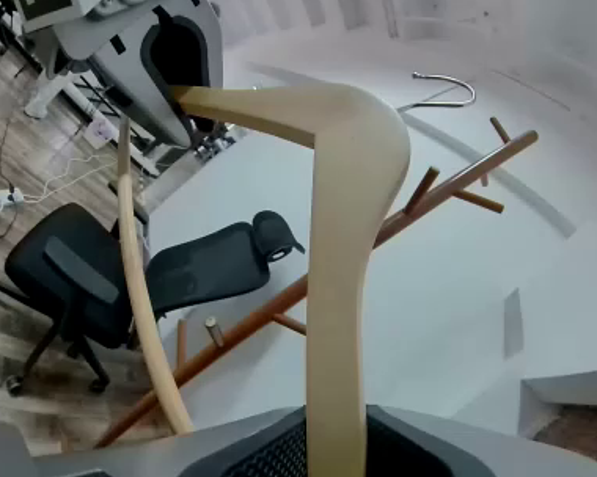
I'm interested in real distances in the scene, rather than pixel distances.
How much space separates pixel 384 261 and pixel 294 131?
2.848 feet

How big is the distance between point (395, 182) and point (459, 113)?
1.54m

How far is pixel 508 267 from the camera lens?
2.218 ft

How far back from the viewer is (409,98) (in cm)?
139.4

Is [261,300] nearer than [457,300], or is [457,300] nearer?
[457,300]

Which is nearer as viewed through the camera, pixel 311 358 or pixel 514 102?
pixel 311 358

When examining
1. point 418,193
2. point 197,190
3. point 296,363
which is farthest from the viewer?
point 197,190

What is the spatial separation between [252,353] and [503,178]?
141.9cm

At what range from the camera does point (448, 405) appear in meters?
0.53

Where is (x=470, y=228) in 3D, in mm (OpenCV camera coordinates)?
(700, -69, 828)

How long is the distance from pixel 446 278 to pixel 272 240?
668mm

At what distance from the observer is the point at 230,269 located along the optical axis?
2.932ft

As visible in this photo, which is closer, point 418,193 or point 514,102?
point 418,193

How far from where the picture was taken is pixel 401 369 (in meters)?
0.66

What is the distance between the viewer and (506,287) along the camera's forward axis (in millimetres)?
641

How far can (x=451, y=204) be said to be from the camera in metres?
0.92

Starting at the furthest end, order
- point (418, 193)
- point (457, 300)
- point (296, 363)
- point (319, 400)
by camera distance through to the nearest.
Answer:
point (296, 363) → point (457, 300) → point (418, 193) → point (319, 400)

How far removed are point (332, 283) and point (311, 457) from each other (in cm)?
7.4

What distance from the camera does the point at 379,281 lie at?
872 millimetres

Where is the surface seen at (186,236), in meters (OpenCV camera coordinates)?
(-0.767, -0.032, 1.625)

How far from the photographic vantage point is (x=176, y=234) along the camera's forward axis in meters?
1.69

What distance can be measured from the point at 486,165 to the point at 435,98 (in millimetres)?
1313

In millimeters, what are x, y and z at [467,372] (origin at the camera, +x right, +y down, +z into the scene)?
(537, 423, 558)
